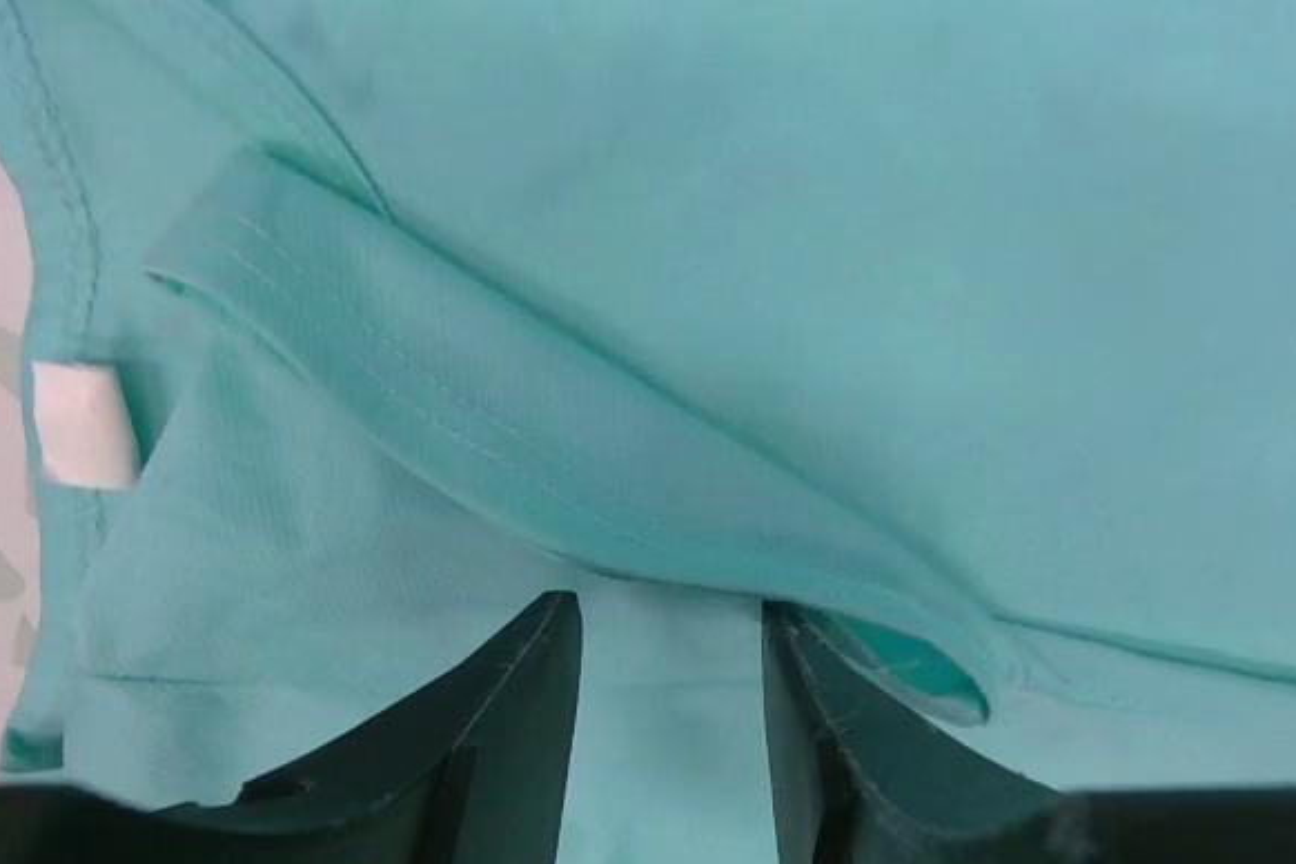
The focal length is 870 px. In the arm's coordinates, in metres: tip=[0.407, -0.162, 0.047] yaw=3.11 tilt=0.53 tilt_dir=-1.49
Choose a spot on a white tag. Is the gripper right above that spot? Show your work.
White tag: at (81, 415)
Where the gripper would land: (677, 565)
Offset right in the picture ≈ -0.118 m
Offset up in the picture ≈ 0.025 m
Picture right, in the arm's axes = (cos(yaw), sin(yaw)) = (cos(3.11), sin(3.11)) = (-1.000, 0.032)
Picture up, in the arm's axes = (-sin(yaw), cos(yaw)) = (-0.032, -1.000)
Move = offset right * picture right + offset up * picture up = -0.118 * (-1.000, 0.032) + 0.025 * (-0.032, -1.000) = (0.117, -0.029) m
Target = tip + move = (0.407, -0.162) + (0.117, -0.029) = (0.524, -0.191) m
Length of the move = sqrt(0.117^2 + (-0.029)^2) = 0.121 m
Lined up (within 0.02 m)? 0.121 >= 0.02, so no
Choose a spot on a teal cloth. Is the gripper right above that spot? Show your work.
Teal cloth: at (931, 283)
Where the gripper would land: (677, 565)
Offset right in the picture ≈ 0.045 m
Offset up in the picture ≈ 0.052 m
Picture right, in the arm's axes = (cos(yaw), sin(yaw)) = (cos(3.11), sin(3.11)) = (-1.000, 0.032)
Picture up, in the arm's axes = (-sin(yaw), cos(yaw)) = (-0.032, -1.000)
Move = offset right * picture right + offset up * picture up = 0.045 * (-1.000, 0.032) + 0.052 * (-0.032, -1.000) = (-0.047, -0.051) m
Target = tip + move = (0.407, -0.162) + (-0.047, -0.051) = (0.360, -0.213) m
Length of the move = sqrt((-0.047)^2 + (-0.051)^2) = 0.069 m
Lined up (within 0.02 m)? 0.069 >= 0.02, so no
